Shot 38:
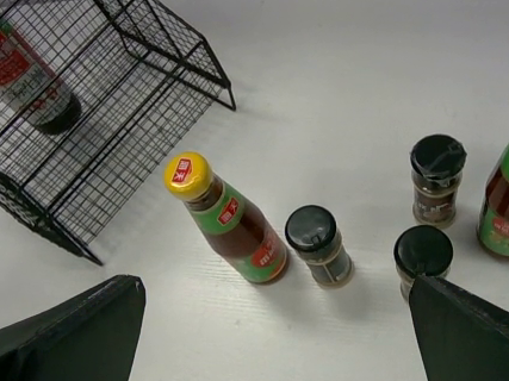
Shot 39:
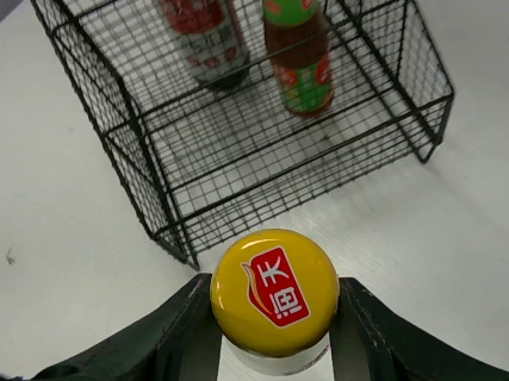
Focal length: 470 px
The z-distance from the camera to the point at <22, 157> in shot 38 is 66.2 centimetres.
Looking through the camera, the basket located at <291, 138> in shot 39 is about 49.3 centimetres away.
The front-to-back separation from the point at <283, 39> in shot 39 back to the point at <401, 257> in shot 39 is 5.8 centimetres.
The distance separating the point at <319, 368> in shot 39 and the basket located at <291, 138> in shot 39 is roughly 23.0 centimetres.
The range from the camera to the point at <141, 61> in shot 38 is 67.4 centimetres.
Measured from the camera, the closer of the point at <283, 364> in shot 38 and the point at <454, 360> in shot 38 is the point at <454, 360> in shot 38.
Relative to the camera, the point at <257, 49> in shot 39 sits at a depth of 55.1 centimetres.
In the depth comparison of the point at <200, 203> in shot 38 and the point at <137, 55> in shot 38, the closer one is the point at <200, 203> in shot 38.
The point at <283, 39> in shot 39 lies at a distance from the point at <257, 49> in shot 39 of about 19.6 centimetres.
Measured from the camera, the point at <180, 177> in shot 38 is 32.0 centimetres away.
